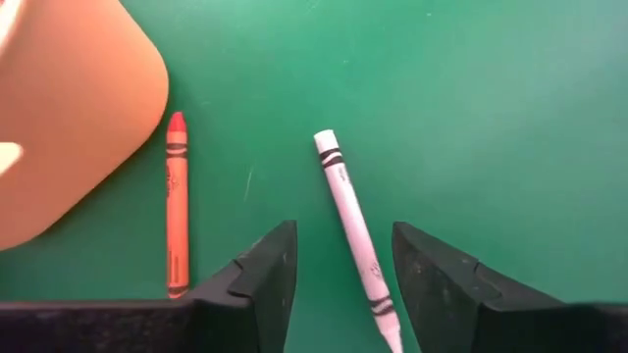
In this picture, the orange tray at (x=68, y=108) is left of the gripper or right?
left
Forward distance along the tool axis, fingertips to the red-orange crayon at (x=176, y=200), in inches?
1.1 inches
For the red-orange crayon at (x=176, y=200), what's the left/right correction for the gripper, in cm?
left 7.0 centimeters
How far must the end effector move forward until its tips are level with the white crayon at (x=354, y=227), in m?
0.016 meters
